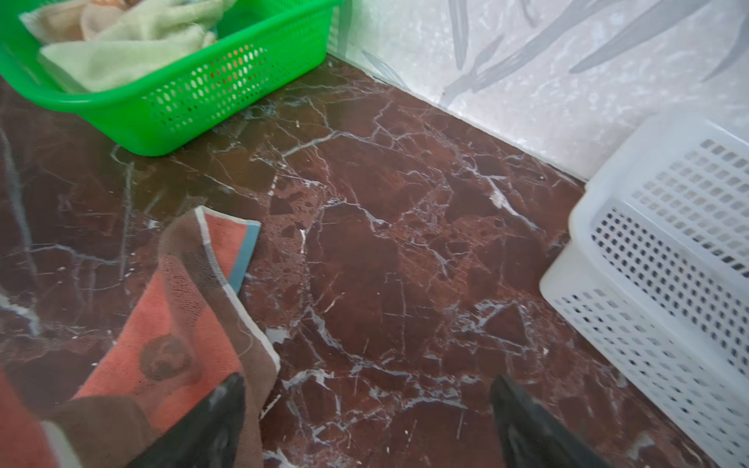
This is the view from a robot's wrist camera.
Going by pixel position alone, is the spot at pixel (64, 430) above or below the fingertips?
The spot at pixel (64, 430) appears below the fingertips in the image.

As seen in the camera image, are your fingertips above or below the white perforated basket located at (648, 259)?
The fingertips appear below the white perforated basket located at (648, 259) in the camera image.

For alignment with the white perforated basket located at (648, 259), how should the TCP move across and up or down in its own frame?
The gripper should go 33.3 centimetres right and 7.3 centimetres down.

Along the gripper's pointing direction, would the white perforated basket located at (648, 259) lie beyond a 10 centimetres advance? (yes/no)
yes

